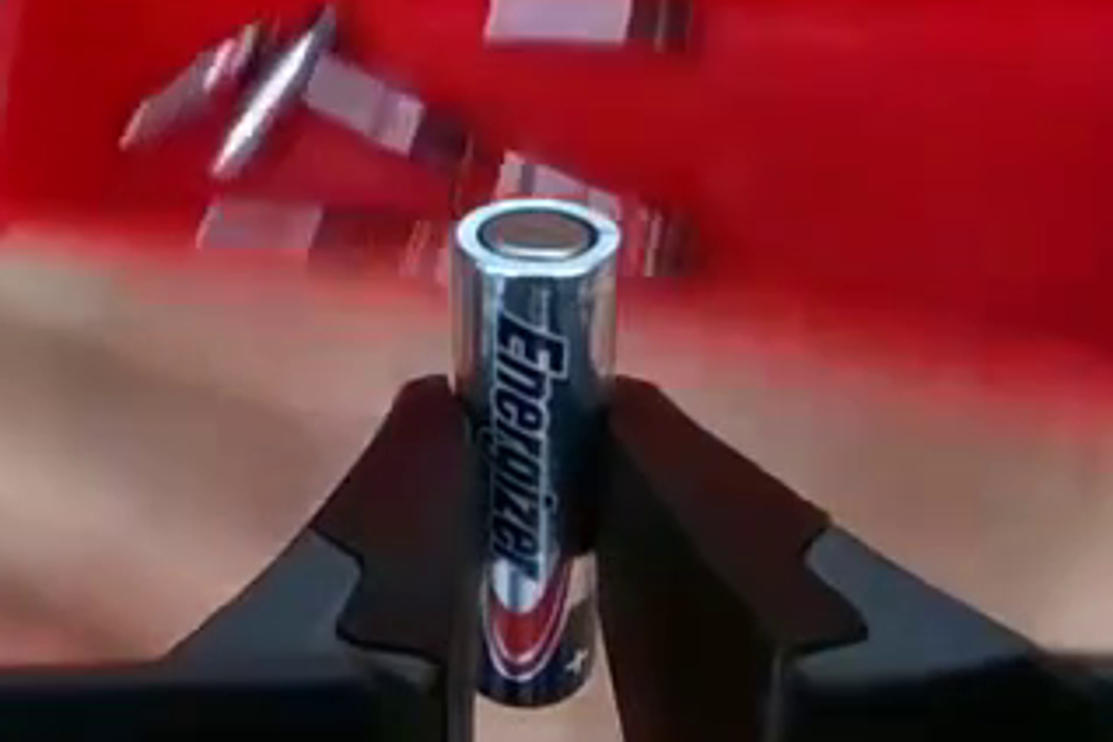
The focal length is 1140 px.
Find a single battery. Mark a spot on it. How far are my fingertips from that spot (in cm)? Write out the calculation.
Where the fingertips would meet: at (554, 429), depth: about 10.9 cm
Single battery: at (533, 446), depth: about 9.5 cm
Ahead = object depth - fingertip depth = 9.5 - 10.9 = -1.4 cm
Right of the fingertips: about -0.3 cm
Down from the fingertips: about -0.1 cm
Total distance = sqrt(ahead^2 + right^2 + down^2) = sqrt((-1.4)^2 + (-0.3)^2 + (-0.1)^2) = 1.4 cm
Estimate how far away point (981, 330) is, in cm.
23.4
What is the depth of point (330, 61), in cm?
30.2
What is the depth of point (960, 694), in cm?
4.5
